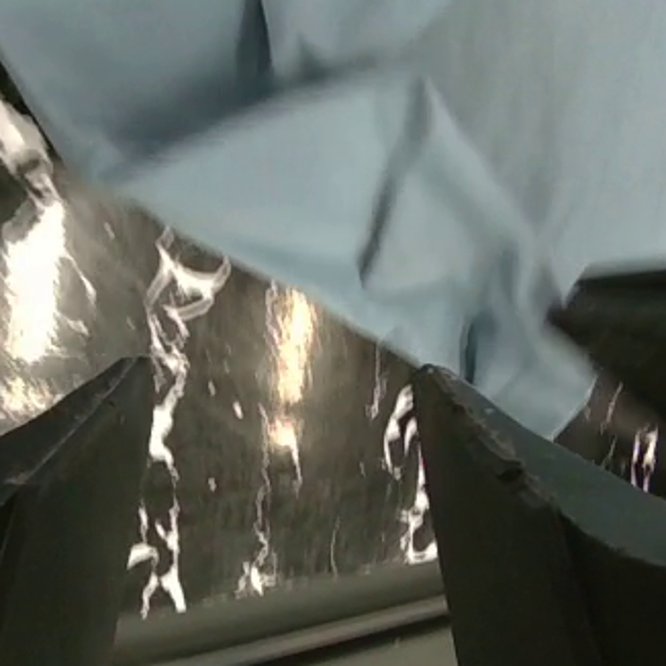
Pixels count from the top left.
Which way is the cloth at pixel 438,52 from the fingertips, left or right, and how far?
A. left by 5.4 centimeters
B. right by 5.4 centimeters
B. right by 5.4 centimeters
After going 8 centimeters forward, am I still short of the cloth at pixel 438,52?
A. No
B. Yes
B. Yes
